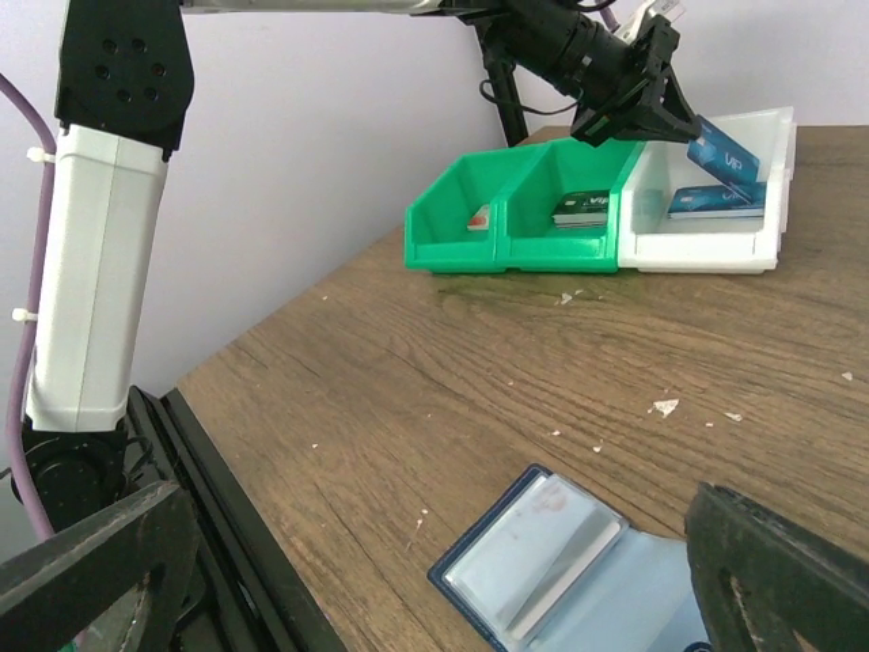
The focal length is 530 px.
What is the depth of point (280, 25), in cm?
66.8
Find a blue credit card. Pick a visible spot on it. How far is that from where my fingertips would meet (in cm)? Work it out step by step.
Where the fingertips would meet: at (440, 517), depth ≈ 9.5 cm
Blue credit card: at (716, 152), depth ≈ 48.4 cm
Forward = object depth − fingertip depth = 48.4 − 9.5 = 38.9 cm
Right of the fingertips ≈ 26.0 cm
Down from the fingertips ≈ -19.4 cm
Distance = √(forward² + right² + down²) = √(38.9² + 26.0² + (-19.4)²) = 50.7 cm
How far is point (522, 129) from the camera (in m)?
0.932
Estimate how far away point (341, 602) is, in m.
0.339
